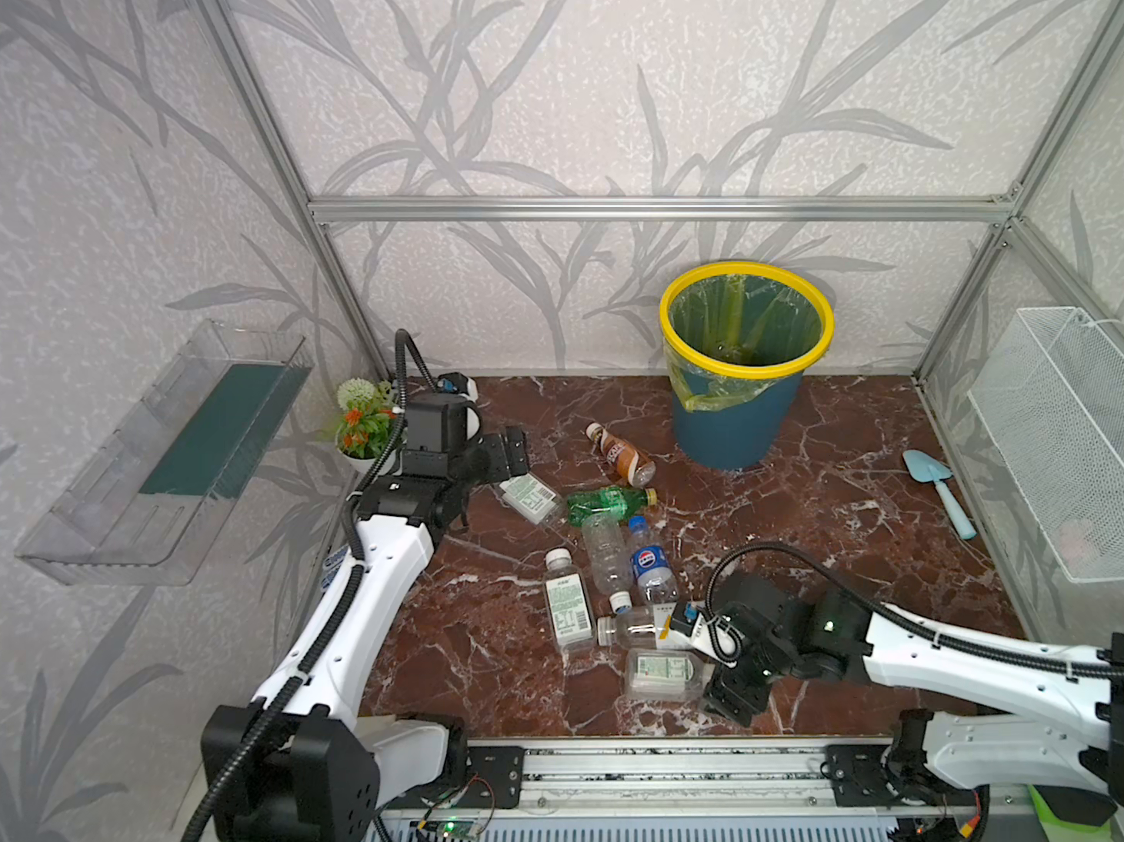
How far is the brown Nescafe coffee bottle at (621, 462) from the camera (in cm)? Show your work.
Edges: (592, 442), (650, 483)
Physical size ≈ 13.8 cm
Size in the image = √((650 - 592)² + (483 - 442)²) = 71 px
Focal length ≈ 570 px
Depth = focal length · physical size / size in the image = 570 · 13.8 / 71 = 110.8 cm
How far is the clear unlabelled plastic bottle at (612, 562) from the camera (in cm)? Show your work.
Edges: (601, 512), (622, 612)
Physical size ≈ 17.0 cm
Size in the image = √((622 - 601)² + (612 - 512)²) = 102 px
Depth = focal length · physical size / size in the image = 570 · 17.0 / 102 = 95.0 cm
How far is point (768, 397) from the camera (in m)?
0.85
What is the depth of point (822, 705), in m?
0.81
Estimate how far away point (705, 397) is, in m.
0.91
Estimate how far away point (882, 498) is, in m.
1.04
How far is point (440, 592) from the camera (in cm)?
92.4
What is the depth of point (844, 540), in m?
0.98
